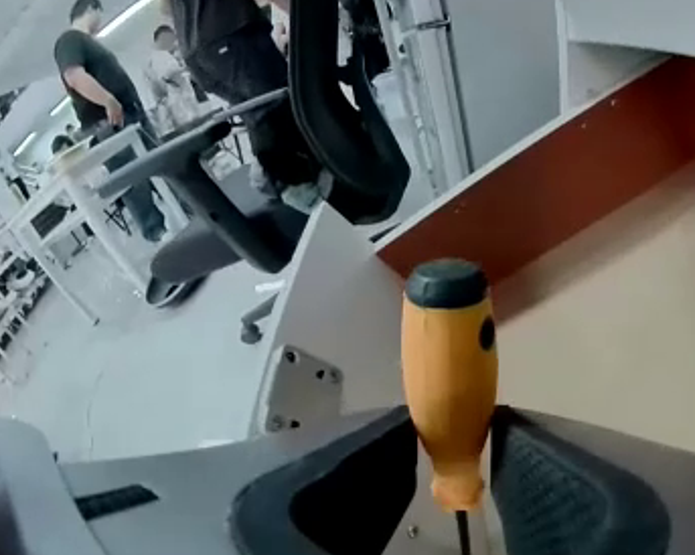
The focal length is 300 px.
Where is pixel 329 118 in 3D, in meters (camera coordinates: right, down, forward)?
(-0.043, -0.270, 0.505)

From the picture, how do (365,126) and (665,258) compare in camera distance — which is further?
(365,126)

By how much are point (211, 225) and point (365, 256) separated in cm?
38.2

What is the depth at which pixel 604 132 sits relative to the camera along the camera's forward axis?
0.146m

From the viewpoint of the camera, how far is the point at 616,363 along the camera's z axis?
0.141m

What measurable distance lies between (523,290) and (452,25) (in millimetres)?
478

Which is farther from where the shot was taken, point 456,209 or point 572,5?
point 456,209

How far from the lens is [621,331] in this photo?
0.146m

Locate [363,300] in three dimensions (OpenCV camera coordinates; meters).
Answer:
(0.011, 0.017, 0.222)

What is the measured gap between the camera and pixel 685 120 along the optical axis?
116mm

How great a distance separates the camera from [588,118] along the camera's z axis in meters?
0.144

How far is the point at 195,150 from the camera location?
43.5 centimetres

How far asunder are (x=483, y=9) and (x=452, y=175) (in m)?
0.324

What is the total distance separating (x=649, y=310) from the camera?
13.4cm

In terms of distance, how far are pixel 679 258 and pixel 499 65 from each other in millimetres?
489

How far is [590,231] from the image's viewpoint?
19.3cm

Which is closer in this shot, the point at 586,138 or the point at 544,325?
the point at 586,138
